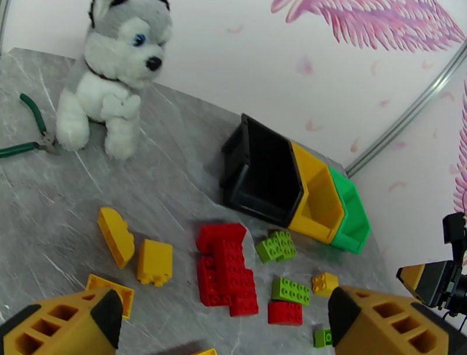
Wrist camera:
Interpolating halfway from the stray green brick at (323, 338) toward the yellow lego at (154, 261), is the new point to the left or right of where you started? Answer: left
Would you agree or disagree with calling it a mistake to say the yellow lego at (154, 261) is left of the gripper from the camera's view? Answer: disagree
If the gripper moved sideways into the stray green brick at (323, 338), which side of the gripper, right or left, would trail behind the contact, as the camera sees it? Answer: left
